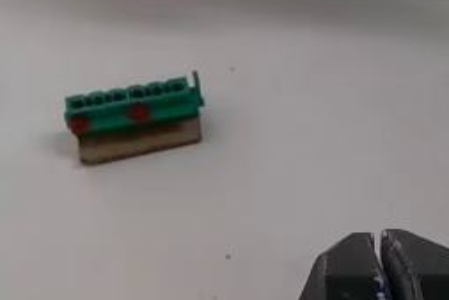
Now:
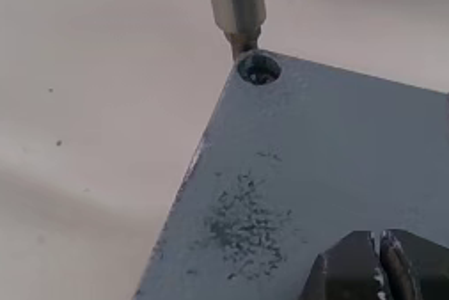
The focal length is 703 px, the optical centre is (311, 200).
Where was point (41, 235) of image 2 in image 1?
out of view
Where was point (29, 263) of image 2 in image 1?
out of view
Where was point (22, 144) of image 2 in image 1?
out of view
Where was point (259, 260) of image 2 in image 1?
out of view
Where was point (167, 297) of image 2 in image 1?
out of view
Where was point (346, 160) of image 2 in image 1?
out of view
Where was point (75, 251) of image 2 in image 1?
out of view
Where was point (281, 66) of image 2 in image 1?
out of view
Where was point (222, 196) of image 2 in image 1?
out of view
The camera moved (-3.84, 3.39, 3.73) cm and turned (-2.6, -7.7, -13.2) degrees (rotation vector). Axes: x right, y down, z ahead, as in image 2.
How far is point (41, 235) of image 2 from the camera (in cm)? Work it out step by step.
Match in image 1: out of view, so can't triangulate
Estimated depth ≈ 16.7 cm
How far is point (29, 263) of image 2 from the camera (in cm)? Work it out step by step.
Match in image 1: out of view, so can't triangulate
Estimated depth ≈ 16.2 cm
